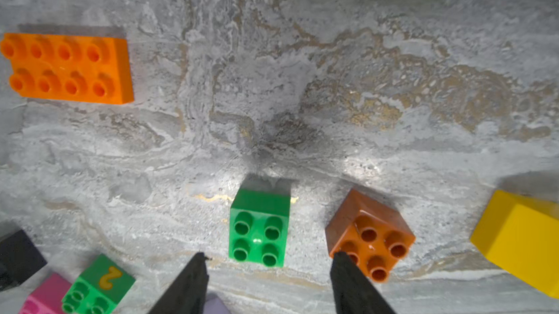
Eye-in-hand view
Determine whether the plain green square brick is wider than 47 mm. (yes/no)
No
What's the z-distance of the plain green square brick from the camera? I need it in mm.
116 mm
